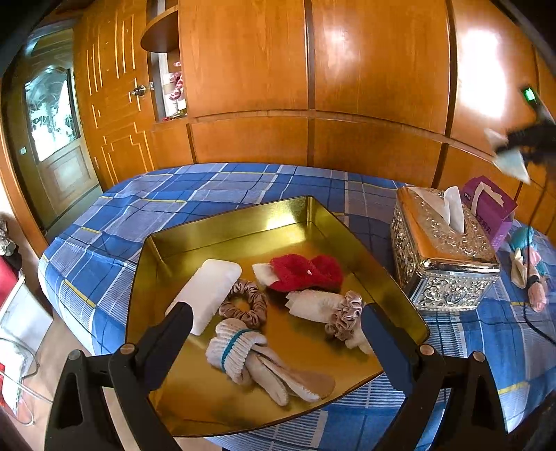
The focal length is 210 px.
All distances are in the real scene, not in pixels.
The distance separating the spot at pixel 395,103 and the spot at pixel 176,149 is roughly 69.6 cm.
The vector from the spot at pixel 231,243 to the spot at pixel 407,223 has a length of 25.3 cm.
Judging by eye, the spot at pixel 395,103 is 38.5 cm from the camera.
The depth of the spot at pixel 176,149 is 64.4 cm.
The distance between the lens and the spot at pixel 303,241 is 32.9 cm.
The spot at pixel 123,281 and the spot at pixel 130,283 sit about 1.7 cm from each other.
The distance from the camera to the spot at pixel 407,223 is 22.3 cm.
